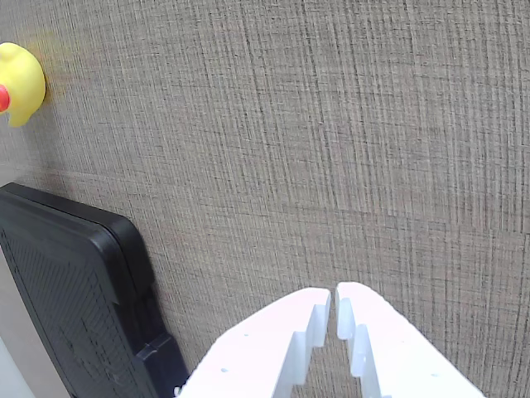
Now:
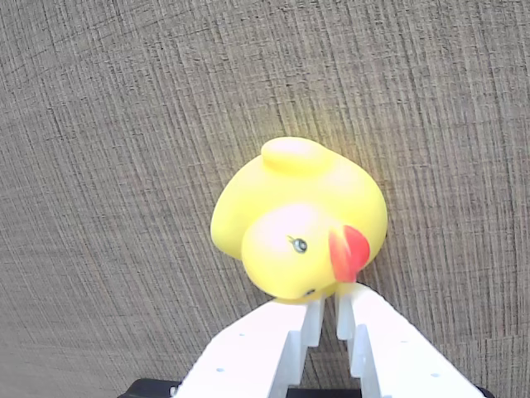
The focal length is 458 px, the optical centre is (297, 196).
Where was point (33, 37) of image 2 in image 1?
out of view
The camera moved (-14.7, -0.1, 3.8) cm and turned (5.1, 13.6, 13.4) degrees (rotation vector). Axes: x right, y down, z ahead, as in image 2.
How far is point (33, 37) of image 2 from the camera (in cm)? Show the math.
Match in image 1: out of view, so can't triangulate
Estimated depth: about 10.3 cm
